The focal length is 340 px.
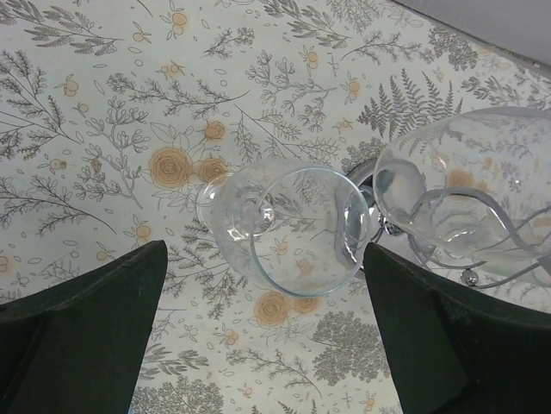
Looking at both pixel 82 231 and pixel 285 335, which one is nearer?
pixel 82 231

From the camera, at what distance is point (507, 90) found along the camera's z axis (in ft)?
1.471

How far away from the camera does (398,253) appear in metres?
0.390

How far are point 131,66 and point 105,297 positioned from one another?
273 millimetres

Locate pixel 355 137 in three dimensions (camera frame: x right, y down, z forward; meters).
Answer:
(0.099, -0.082, 0.382)

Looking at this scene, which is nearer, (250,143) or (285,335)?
(250,143)

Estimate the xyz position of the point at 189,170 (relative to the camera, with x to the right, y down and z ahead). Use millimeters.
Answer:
(-77, -39, 328)

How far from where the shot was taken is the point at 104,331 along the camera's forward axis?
9.4 cm

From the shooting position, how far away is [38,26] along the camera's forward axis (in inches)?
11.05

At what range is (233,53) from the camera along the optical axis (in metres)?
0.333

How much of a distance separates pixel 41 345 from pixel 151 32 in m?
0.313

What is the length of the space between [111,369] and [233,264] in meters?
0.242

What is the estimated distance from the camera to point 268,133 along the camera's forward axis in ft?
1.147

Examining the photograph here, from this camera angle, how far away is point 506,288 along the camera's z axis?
47.6 centimetres

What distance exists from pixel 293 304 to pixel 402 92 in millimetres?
277

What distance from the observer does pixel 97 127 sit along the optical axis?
0.985ft

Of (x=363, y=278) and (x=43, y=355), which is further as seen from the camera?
(x=363, y=278)

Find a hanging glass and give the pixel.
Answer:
(469, 194)
